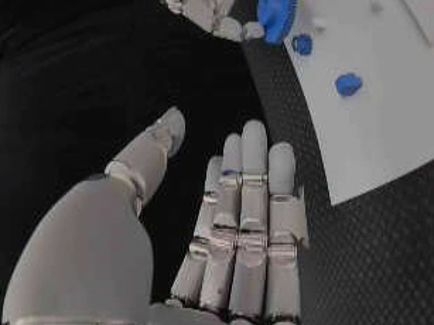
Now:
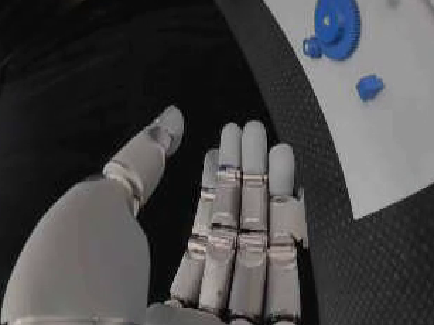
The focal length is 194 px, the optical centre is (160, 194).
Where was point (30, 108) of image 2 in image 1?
[28, 85]
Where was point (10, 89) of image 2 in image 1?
[9, 65]
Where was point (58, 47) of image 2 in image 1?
[59, 25]
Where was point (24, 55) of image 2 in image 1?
[24, 32]
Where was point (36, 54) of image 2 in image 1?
[36, 31]
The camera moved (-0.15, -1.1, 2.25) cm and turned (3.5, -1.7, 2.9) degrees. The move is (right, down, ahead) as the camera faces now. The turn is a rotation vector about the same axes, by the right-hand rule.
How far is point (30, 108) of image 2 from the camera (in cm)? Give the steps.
In image 1: (28, 85)
Lens distortion: too large to triangulate
Depth ≈ 117.1 cm
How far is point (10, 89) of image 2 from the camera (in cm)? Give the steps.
In image 1: (9, 65)
Lens distortion: too large to triangulate
Depth ≈ 134.4 cm
